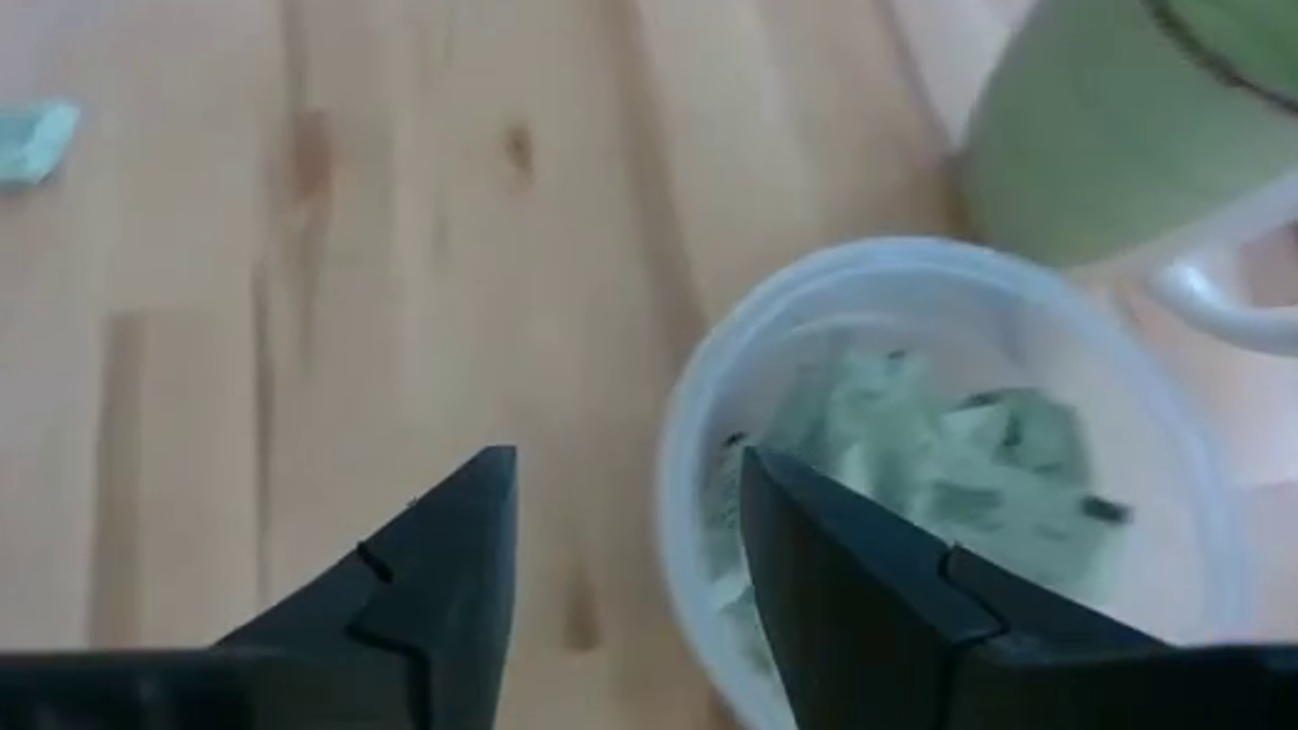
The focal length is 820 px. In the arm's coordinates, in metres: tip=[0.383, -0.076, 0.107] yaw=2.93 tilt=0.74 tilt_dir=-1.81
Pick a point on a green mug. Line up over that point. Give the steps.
Green mug: at (1169, 130)
Going straight down, the gripper lands at: (601, 585)
Offset right in the image: about 0.121 m
Offset up in the image: about 0.086 m
Image right, in the arm's axes = (cos(yaw), sin(yaw)) = (cos(2.93), sin(2.93)) = (-0.978, 0.210)
Image up, in the arm's axes = (-sin(yaw), cos(yaw)) = (-0.210, -0.978)
Move = offset right * image right + offset up * image up = 0.121 * (-0.978, 0.210) + 0.086 * (-0.210, -0.978) = (-0.136, -0.059) m
New position = tip + move = (0.383, -0.076) + (-0.136, -0.059) = (0.247, -0.135) m
Length of the move = sqrt((-0.136)^2 + (-0.059)^2) = 0.148 m
Lined up already (within 0.02 m)? 0.148 >= 0.02, so no
